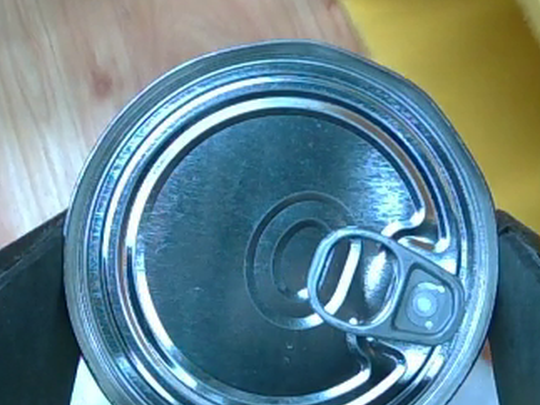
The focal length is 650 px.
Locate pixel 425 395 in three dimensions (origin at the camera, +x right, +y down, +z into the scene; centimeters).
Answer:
(2.8, 3.5, 11.9)

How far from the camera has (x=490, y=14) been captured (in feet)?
1.19

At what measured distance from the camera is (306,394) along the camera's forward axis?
0.12m

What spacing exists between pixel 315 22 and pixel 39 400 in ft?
0.99

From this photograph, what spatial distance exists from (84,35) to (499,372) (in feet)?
1.04

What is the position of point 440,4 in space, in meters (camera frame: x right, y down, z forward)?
(0.099, -0.115, 0.364)

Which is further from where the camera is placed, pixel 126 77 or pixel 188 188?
pixel 126 77

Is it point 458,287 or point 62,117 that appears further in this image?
point 62,117

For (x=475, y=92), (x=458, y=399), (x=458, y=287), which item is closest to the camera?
(x=458, y=287)

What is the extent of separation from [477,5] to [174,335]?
0.31m

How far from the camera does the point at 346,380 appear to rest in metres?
0.12

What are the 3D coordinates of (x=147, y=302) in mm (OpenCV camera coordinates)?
(-22, 18, 122)

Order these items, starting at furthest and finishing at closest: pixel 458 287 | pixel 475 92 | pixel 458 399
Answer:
pixel 475 92 → pixel 458 399 → pixel 458 287

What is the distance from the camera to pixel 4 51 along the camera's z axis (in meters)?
0.37

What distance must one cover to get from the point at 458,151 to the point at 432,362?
0.04 meters

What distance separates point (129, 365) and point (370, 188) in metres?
0.05

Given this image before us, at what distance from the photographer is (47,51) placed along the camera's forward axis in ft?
1.22

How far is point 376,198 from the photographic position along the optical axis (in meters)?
0.12

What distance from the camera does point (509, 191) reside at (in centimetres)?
35.6

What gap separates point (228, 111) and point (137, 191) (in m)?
0.02

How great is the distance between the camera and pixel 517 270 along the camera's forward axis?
0.11 metres

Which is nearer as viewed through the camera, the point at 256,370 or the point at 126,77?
the point at 256,370

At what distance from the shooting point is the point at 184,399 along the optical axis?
120 millimetres
